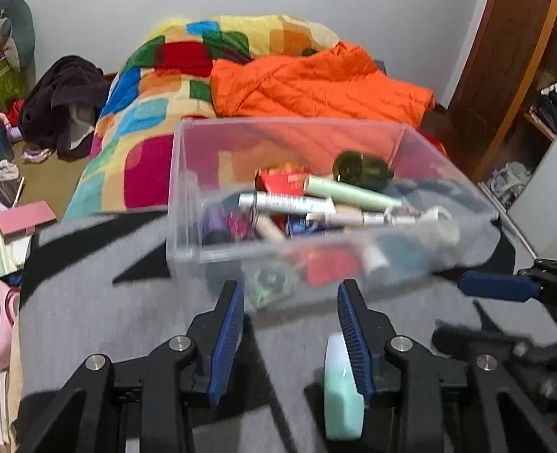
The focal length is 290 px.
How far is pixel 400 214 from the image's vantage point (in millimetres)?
263

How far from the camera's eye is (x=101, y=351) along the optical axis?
6.06 inches

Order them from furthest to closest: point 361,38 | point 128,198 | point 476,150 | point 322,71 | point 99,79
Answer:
point 476,150
point 361,38
point 99,79
point 322,71
point 128,198

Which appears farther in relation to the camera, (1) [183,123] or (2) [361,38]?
(2) [361,38]

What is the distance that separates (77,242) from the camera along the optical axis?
0.702 ft

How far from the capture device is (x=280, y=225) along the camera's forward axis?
0.247 metres

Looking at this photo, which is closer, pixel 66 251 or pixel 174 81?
pixel 66 251

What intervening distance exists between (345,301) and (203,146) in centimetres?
21.0

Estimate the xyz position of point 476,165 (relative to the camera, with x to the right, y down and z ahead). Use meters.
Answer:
(1.437, -0.433, 1.741)

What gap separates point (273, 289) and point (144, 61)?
2.376ft

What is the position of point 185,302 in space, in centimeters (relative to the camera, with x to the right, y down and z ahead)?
(-5.6, 4.5, 16.5)

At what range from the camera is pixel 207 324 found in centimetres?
9.1

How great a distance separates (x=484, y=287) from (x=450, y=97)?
101.09 inches

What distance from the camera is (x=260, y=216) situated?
24.6 centimetres

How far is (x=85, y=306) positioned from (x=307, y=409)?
0.552ft

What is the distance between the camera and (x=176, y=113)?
536mm

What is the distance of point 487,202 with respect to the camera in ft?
0.689

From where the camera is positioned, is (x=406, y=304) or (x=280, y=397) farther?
(x=406, y=304)

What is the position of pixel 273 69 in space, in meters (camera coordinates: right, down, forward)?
(-0.014, -0.326, 0.545)

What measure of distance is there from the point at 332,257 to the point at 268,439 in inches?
4.60

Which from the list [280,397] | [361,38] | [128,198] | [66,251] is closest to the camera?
[280,397]

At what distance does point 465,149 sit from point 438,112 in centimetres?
49.2

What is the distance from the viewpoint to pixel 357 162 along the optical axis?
0.271 metres
